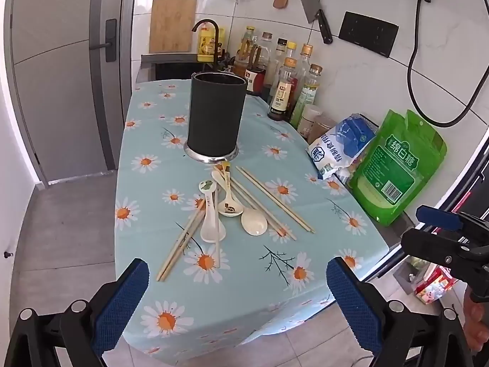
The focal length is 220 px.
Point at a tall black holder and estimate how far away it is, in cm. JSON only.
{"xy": [217, 94], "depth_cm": 35.0}
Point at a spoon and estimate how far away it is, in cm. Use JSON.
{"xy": [210, 233], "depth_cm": 32.6}
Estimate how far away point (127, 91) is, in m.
1.174
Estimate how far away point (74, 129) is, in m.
1.182
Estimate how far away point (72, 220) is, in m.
1.227
